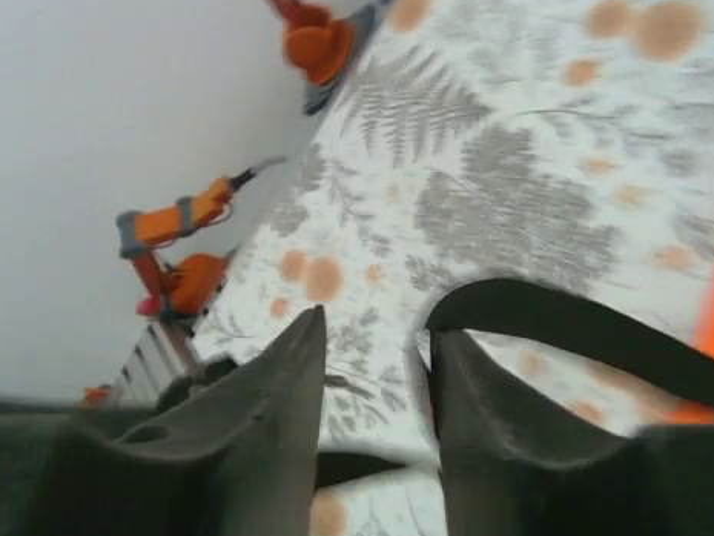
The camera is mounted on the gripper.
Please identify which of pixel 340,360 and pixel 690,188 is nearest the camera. Pixel 690,188
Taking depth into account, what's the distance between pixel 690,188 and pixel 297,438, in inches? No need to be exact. 12 inches
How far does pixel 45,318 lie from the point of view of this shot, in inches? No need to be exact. 23 inches
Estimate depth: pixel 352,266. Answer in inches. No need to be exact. 19 inches
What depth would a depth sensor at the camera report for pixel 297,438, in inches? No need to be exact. 4 inches
